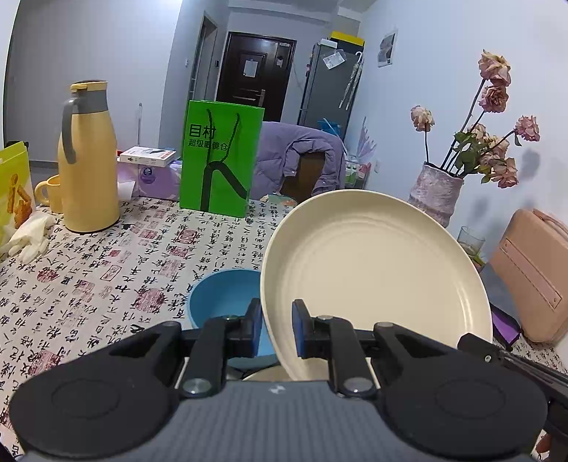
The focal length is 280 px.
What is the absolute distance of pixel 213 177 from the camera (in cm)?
65.9

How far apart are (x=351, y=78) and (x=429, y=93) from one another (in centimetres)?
176.8

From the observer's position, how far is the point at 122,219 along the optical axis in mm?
575

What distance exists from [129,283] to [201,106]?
0.425 metres

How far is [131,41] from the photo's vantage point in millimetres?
2088

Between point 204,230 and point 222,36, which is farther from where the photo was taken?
point 222,36

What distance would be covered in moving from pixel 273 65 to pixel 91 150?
15.656 feet

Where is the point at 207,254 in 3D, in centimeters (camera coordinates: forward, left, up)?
(53.4, 15.3, -4.6)

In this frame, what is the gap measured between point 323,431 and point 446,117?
155.4cm

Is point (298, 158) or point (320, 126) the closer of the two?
point (298, 158)

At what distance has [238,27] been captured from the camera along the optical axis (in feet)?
12.775

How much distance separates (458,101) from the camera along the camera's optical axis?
1060 mm

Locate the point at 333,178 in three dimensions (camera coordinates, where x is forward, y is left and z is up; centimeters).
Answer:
(130.5, -24.1, 25.4)

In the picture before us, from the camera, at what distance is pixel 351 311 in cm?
18.4

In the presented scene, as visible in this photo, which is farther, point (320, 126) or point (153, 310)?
point (320, 126)

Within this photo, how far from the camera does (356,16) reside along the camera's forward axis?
2.869 m

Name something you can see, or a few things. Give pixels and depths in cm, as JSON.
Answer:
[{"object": "yellow thermos", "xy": [88, 158], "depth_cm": 43.0}, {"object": "yellow mug", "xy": [49, 193], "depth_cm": 50.6}, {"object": "large cream plate", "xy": [372, 280], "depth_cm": 20.2}, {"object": "green paper bag", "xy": [220, 158], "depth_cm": 63.9}, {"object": "blue bowl", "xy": [224, 298], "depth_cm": 38.3}, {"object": "patterned tablecloth", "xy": [95, 287], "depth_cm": 37.2}]

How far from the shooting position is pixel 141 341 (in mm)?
75
